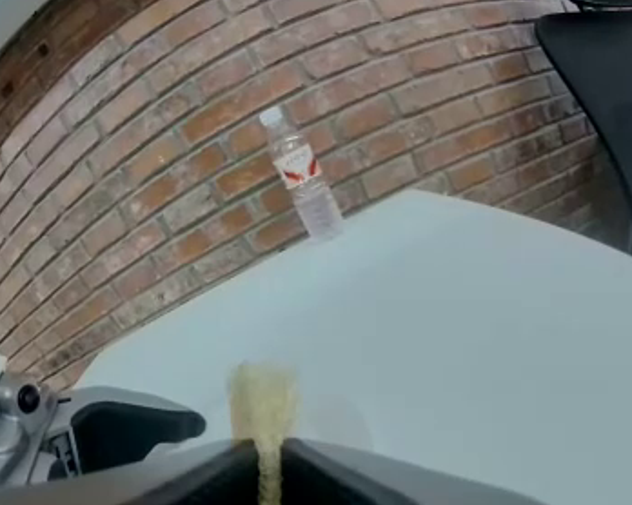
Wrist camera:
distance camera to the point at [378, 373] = 0.184 metres.
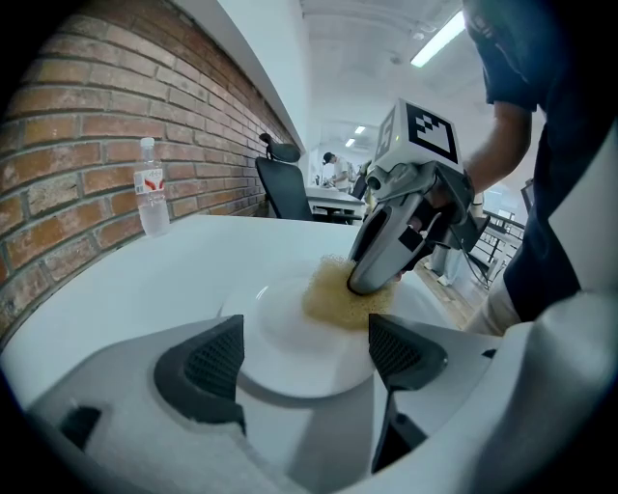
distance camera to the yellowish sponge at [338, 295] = 0.132 metres.
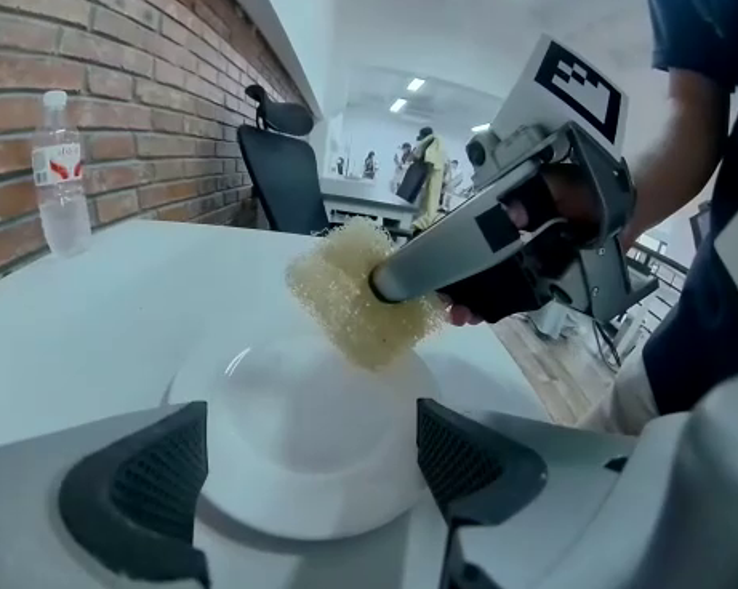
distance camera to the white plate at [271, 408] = 0.119 metres.
